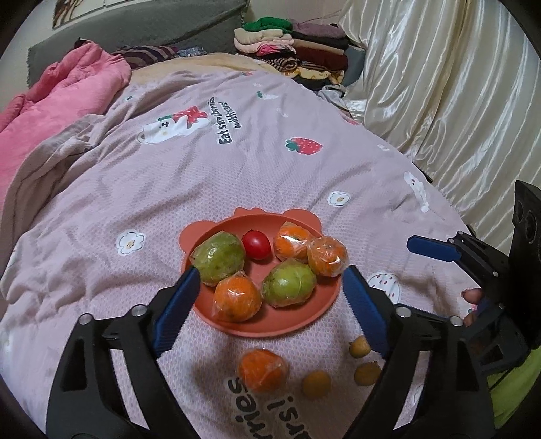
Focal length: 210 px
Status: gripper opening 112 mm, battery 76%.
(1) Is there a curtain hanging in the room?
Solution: Yes, on the right.
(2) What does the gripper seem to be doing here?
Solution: It seems to be picking up or sorting fruit on the bed.
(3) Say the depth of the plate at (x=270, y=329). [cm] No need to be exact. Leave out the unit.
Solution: 16
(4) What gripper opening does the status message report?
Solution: 112 mm
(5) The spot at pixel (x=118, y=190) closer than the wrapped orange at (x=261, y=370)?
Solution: no
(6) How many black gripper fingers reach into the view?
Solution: Two black gripper fingers reach into the view.
